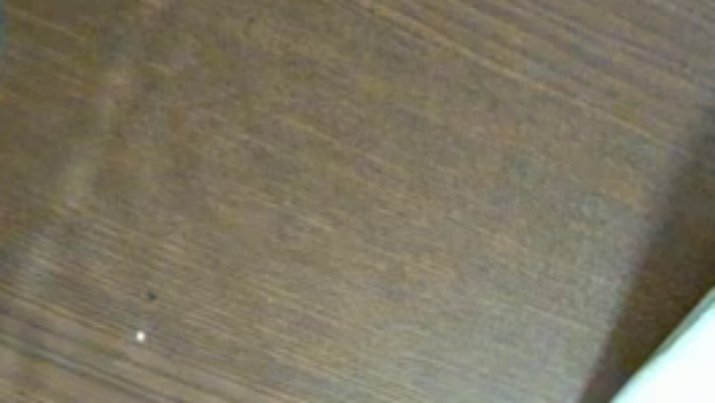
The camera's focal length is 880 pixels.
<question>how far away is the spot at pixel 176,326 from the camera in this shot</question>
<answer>~31.8 cm.</answer>
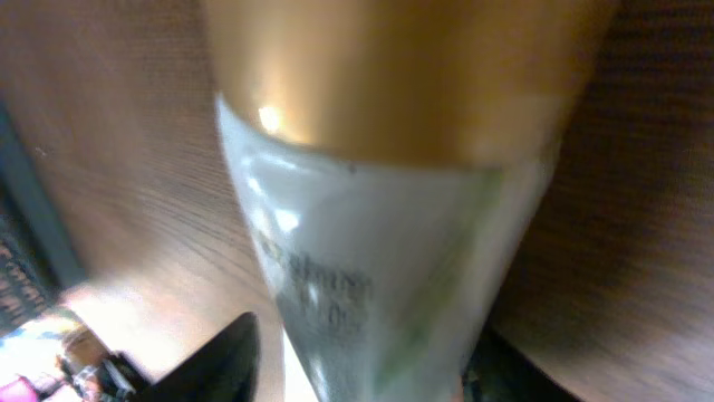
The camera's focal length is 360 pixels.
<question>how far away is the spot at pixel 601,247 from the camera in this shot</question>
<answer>~6.7 cm.</answer>
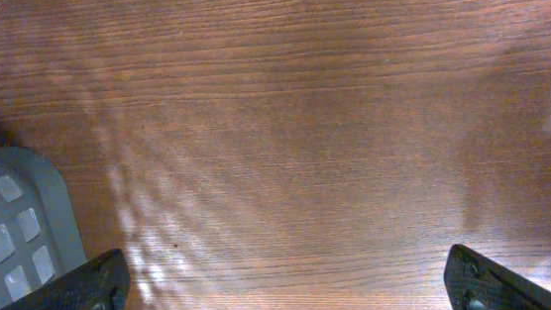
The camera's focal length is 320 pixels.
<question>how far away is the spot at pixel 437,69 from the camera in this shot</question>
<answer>~20.8 cm.</answer>
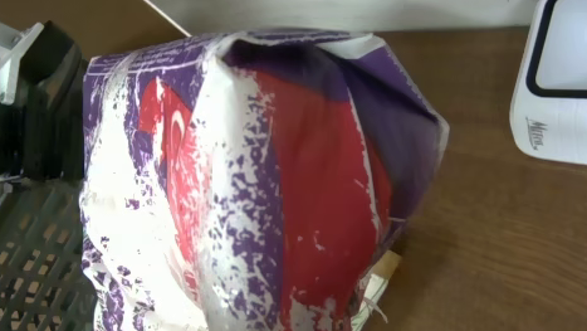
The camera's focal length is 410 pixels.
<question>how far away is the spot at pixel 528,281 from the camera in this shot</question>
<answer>~33.2 cm.</answer>
